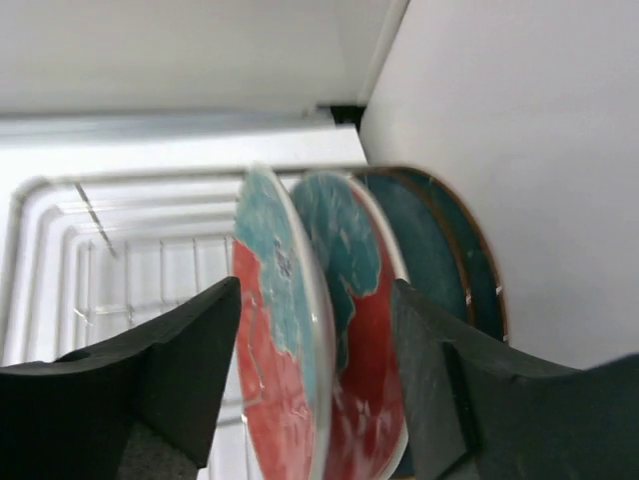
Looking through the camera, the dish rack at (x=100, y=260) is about 0.37 m away.
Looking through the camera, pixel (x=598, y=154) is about 0.23 m away.
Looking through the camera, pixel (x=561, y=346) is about 0.28 m away.
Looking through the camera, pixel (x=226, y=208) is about 0.42 m away.
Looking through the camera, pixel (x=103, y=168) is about 0.41 m away.
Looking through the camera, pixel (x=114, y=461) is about 0.07 m away.
